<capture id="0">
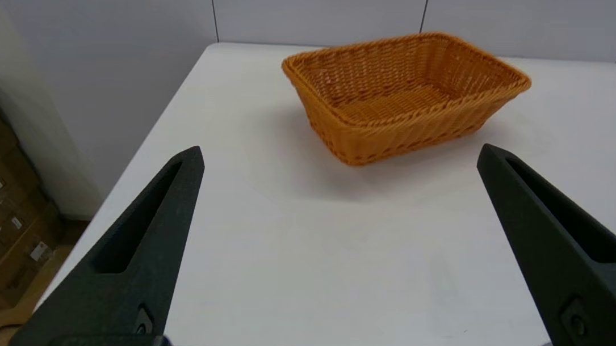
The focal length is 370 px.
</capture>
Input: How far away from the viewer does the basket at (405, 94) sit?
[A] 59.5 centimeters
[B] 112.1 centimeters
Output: A
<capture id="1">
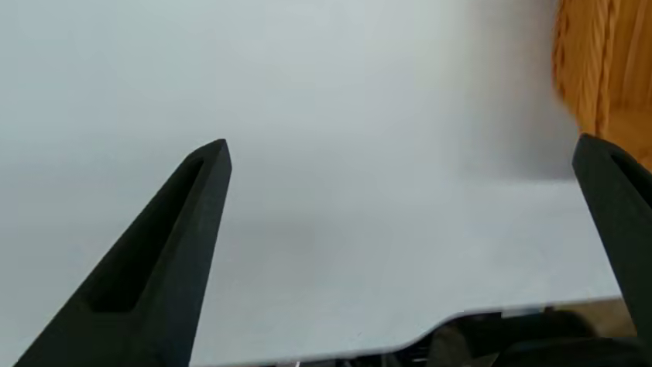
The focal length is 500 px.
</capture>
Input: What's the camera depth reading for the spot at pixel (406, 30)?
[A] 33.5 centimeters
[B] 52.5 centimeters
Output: A
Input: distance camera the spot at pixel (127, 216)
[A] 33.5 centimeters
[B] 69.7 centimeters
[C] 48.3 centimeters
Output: A
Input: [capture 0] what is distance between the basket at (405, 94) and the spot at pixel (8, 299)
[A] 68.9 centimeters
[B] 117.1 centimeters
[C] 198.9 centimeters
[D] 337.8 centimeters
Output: B
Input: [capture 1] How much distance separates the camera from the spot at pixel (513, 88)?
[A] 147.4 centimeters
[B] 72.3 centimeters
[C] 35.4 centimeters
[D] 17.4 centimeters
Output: C
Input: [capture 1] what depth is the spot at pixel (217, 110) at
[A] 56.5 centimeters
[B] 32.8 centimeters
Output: B
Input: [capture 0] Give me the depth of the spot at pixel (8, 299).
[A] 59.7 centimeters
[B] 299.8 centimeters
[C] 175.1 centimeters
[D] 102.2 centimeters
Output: D
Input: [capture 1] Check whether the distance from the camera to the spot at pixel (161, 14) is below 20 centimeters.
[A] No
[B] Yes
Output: A
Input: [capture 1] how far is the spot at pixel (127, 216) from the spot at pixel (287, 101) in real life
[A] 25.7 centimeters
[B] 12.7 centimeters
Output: B
